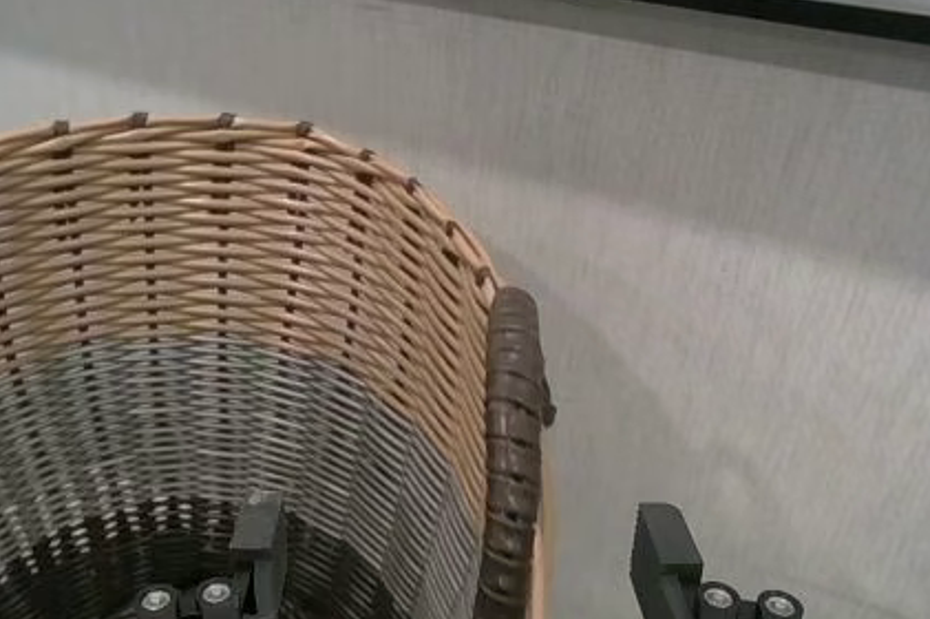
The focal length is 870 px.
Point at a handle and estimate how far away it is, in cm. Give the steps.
Location: (506, 465)
Edges: (486, 485), (543, 489)
Span in pixels = √((543 - 486)² + (489 - 485)²) = 57 px
True span ≈ 1.2 cm
Depth = focal length · true span / span in pixels = 870 · 1.2 / 57 = 18.3 cm
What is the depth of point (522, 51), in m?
0.467
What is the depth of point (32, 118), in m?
0.703
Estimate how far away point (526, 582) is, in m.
0.186
